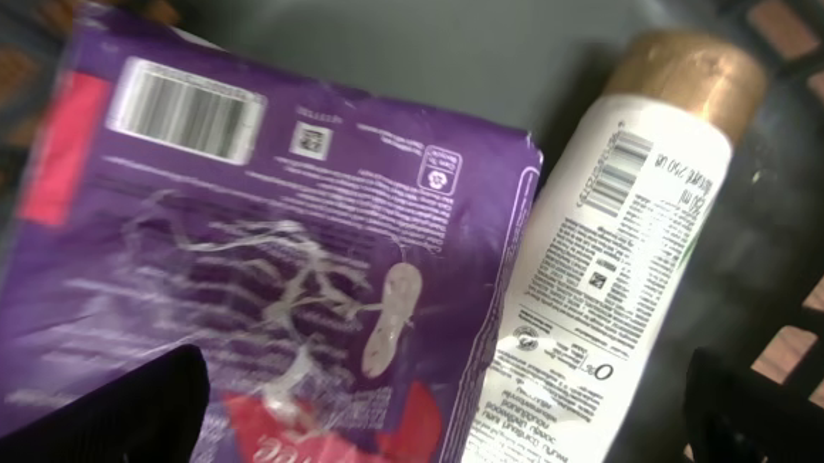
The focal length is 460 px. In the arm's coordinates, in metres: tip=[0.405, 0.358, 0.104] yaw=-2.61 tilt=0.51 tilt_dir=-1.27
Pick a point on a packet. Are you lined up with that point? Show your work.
Packet: at (273, 215)
Spot straight below the gripper: (424, 348)
Error right in the picture ≈ -0.038 m
Error up in the picture ≈ 0.033 m
Picture right, in the arm's axes = (cos(yaw), sin(yaw)) = (cos(-2.61), sin(-2.61)) = (-0.862, -0.507)
Picture up, in the arm's axes = (-sin(yaw), cos(yaw)) = (0.507, -0.862)
Move = error right × picture right + error up × picture up = -0.038 × (-0.862, -0.507) + 0.033 × (0.507, -0.862) = (0.049, -0.009) m
New position = tip + move = (0.405, 0.358) + (0.049, -0.009) = (0.454, 0.349) m
Length of the move = √(0.049² + (-0.009)²) = 0.050 m
Lined up (within 0.02 m)? 0.050 ≥ 0.02, so no
